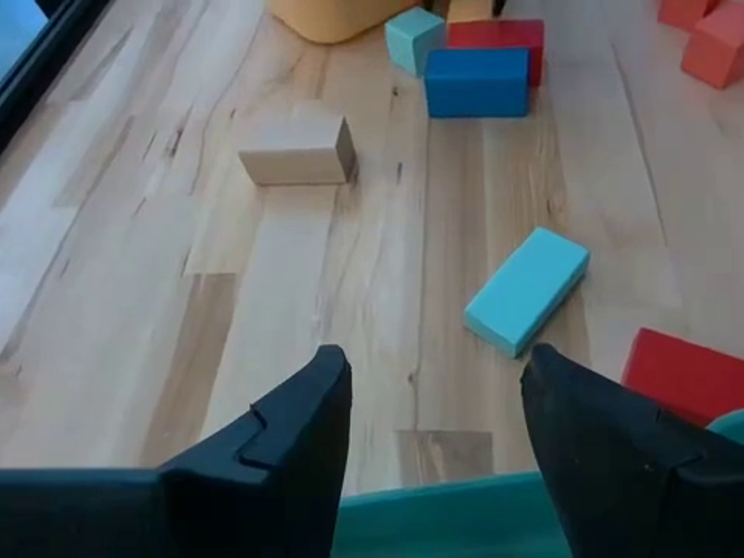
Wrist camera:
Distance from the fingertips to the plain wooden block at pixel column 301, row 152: 20.6 cm.
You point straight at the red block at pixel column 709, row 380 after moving 11.3 cm to the right and 4.5 cm down.
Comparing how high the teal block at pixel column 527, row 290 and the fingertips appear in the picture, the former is higher.
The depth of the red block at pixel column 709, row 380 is 19.3 cm.
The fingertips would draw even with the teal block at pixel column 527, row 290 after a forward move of 11.5 cm.
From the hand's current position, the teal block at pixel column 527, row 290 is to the right.
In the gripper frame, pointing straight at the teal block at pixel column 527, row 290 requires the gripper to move down.
